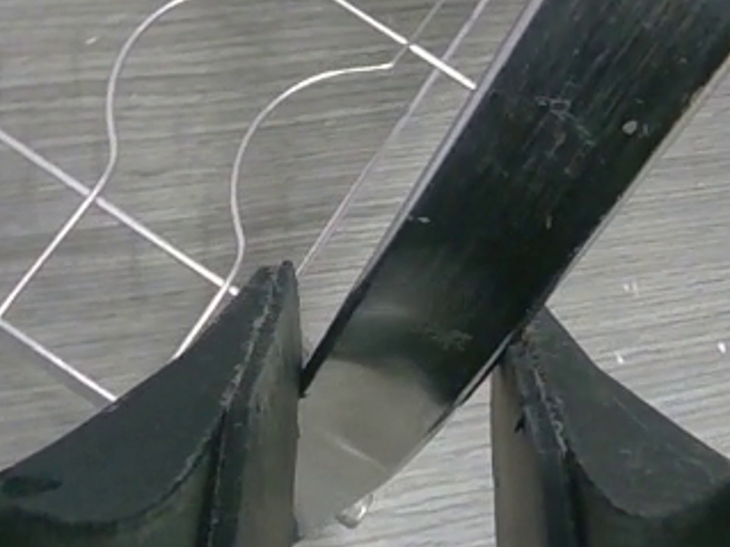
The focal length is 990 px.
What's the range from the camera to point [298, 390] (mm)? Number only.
129

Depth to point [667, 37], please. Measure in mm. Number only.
91

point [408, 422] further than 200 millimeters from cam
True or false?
False.

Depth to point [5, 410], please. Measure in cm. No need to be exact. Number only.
26

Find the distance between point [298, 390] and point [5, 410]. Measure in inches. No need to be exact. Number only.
6

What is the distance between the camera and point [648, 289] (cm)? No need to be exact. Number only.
30

